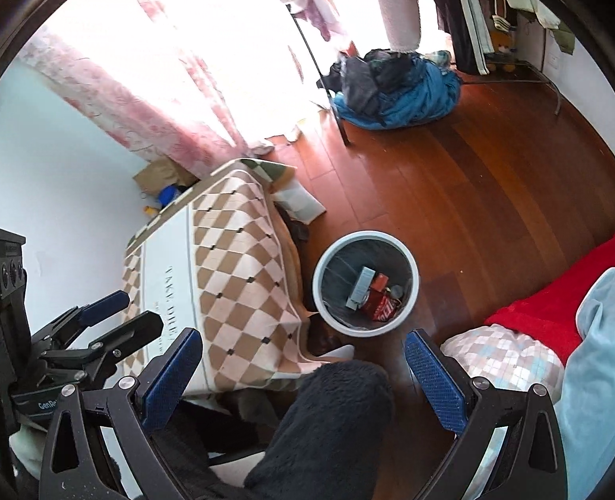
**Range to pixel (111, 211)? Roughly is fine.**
100 cm

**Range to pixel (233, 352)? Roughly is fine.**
42 cm

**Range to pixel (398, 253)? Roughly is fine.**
56 cm

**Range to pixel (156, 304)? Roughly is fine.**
56 cm

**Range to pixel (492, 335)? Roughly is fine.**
33 cm

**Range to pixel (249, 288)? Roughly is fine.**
46 cm

